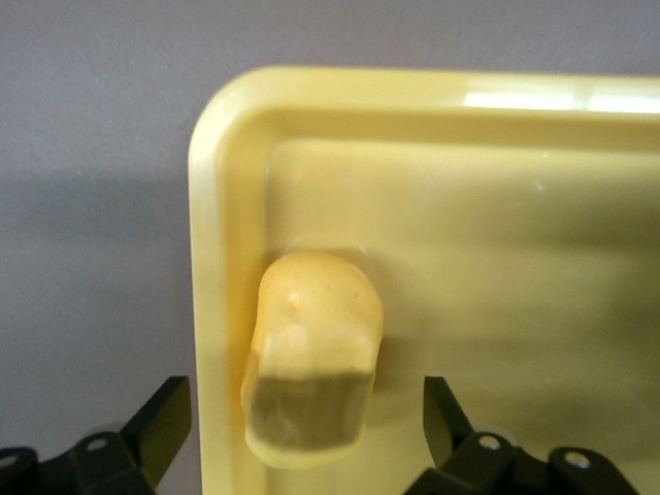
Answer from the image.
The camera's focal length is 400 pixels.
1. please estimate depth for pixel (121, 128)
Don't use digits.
seven inches
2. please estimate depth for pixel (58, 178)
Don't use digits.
eight inches
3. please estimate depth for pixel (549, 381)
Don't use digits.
eight inches
